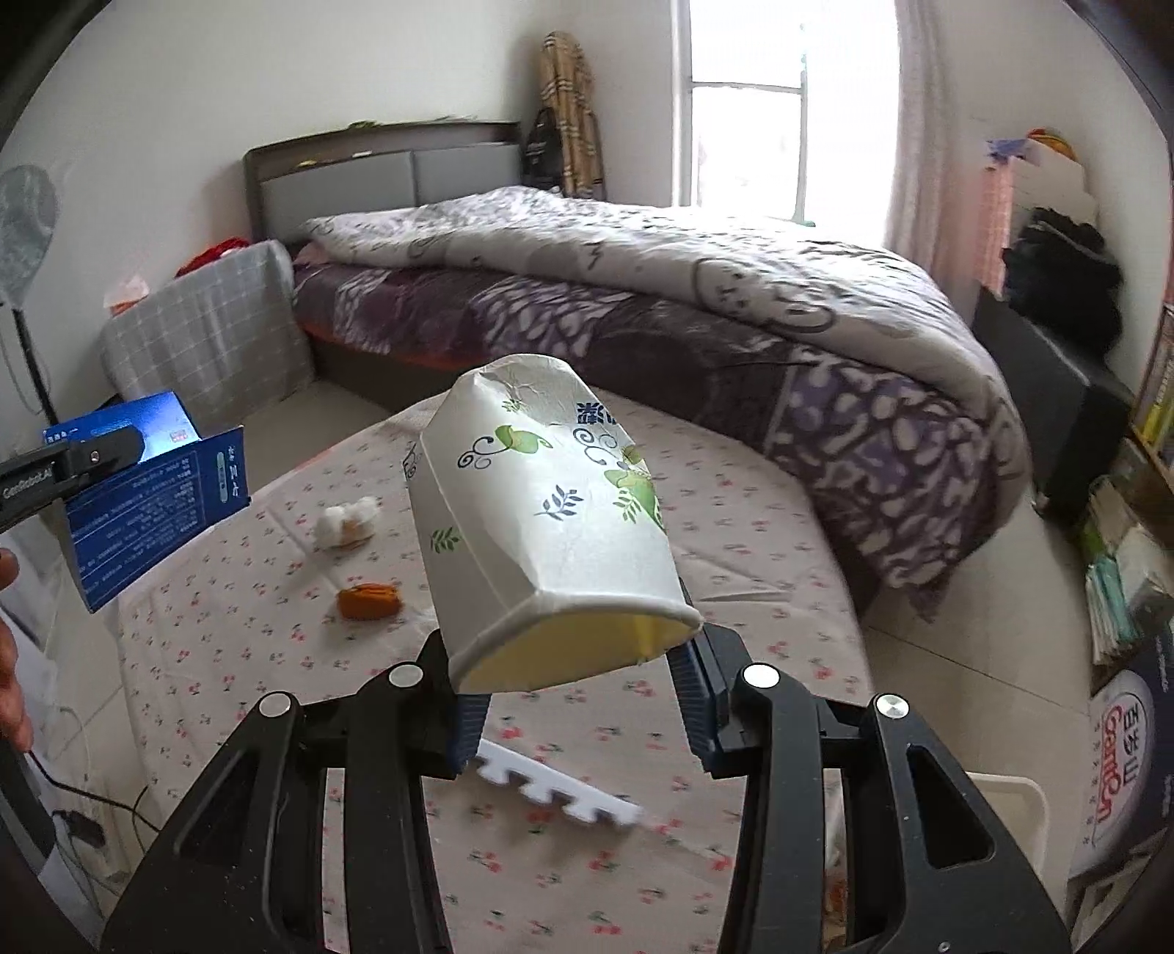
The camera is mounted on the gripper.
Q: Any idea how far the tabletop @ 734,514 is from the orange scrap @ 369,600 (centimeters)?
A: 32.1
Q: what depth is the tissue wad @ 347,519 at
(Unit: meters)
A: 0.363
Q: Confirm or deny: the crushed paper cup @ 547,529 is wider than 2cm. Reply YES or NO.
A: YES
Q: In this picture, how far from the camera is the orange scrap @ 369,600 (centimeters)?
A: 31.3
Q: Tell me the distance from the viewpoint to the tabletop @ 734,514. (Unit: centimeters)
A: 39.9
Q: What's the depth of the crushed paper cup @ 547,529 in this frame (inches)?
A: 2.9
